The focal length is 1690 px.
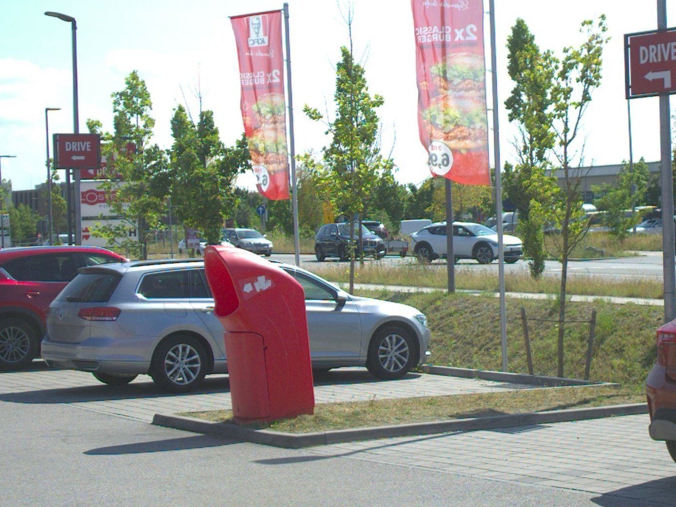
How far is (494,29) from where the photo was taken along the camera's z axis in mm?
28906

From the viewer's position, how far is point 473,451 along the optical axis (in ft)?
42.5

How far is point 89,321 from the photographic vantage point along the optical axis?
724 inches

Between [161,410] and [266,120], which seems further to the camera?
[266,120]

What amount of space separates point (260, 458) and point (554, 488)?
2.66 meters

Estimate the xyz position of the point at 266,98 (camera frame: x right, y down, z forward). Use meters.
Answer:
(-1.51, -3.27, 36.09)

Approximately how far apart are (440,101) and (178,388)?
1210cm

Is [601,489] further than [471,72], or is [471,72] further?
[471,72]

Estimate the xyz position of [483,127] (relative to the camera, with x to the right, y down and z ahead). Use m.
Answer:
(2.49, -2.14, 28.89)

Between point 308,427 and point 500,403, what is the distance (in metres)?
2.57

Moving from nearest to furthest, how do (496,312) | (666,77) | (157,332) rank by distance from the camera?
1. (666,77)
2. (157,332)
3. (496,312)

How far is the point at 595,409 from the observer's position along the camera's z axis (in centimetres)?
1532

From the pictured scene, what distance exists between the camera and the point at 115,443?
13998 millimetres

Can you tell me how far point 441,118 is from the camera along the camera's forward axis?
2926cm

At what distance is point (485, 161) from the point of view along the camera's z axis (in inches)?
1142

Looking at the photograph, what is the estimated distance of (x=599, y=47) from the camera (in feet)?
81.8

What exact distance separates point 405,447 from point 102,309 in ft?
19.7

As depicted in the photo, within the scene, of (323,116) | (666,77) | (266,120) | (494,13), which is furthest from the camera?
(266,120)

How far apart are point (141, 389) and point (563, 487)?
9199mm

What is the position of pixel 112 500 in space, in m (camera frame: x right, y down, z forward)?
(-1.43, 1.55, 10.72)

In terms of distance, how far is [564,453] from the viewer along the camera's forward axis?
12684mm

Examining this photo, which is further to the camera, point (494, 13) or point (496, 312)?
point (496, 312)

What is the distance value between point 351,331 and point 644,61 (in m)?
4.73
